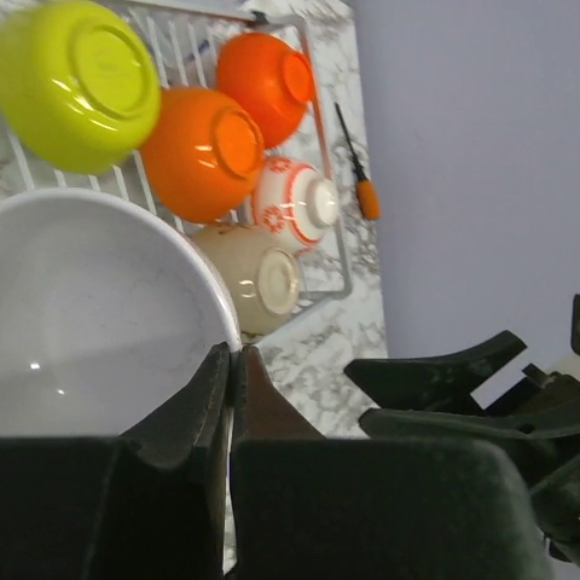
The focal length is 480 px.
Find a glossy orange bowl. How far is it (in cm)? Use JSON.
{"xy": [203, 150], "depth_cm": 36.3}
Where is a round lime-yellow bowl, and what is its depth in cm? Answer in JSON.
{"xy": [75, 85], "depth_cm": 28.0}
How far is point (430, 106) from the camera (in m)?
0.743
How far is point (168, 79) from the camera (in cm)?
43.8
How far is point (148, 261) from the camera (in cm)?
16.8
